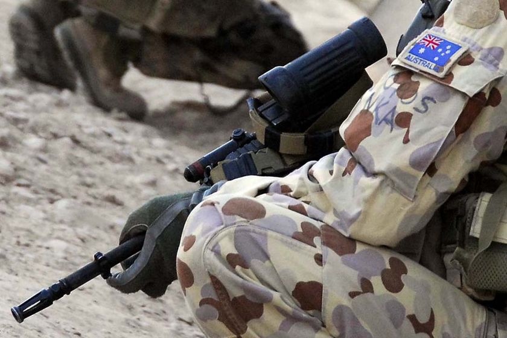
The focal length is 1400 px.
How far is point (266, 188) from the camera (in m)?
1.67
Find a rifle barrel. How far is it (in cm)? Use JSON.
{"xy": [78, 278], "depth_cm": 174.9}
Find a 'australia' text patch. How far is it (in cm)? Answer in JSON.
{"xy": [433, 53], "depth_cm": 155.0}
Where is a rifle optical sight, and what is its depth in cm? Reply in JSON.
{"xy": [325, 69], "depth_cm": 177.3}
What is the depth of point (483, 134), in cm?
154.3
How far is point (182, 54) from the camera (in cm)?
345.6
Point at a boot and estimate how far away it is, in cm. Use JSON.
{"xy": [100, 66], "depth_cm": 347.4}
